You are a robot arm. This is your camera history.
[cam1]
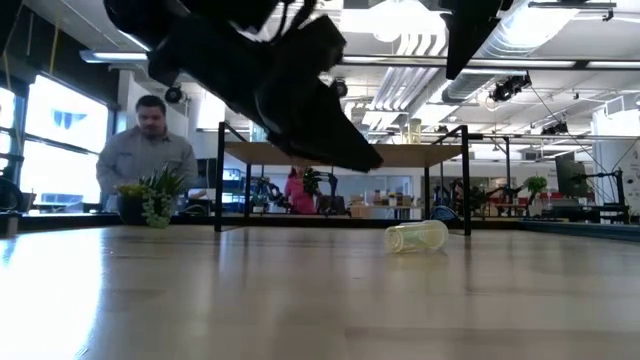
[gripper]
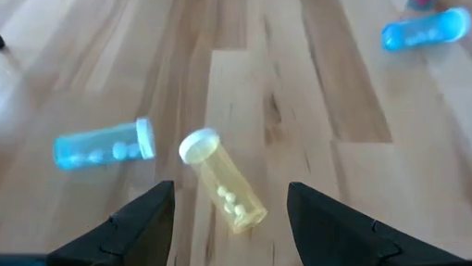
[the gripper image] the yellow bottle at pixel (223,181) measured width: 2.6 cm
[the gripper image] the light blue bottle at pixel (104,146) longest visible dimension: 6.5 cm
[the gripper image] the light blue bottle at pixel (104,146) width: 2.3 cm
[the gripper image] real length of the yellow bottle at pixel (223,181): 6.7 cm
